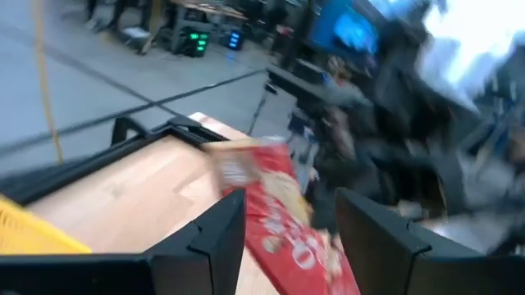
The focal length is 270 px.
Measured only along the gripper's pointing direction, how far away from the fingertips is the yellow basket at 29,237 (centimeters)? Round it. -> Still 12 cm.
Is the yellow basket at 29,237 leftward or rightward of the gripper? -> Pretty sure it's left.
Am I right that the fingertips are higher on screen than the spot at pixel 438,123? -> No.
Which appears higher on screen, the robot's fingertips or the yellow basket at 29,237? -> The robot's fingertips are higher in the shot.
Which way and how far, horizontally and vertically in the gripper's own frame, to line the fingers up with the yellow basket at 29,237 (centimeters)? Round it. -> You'd move 24 cm to the left and 11 cm down.
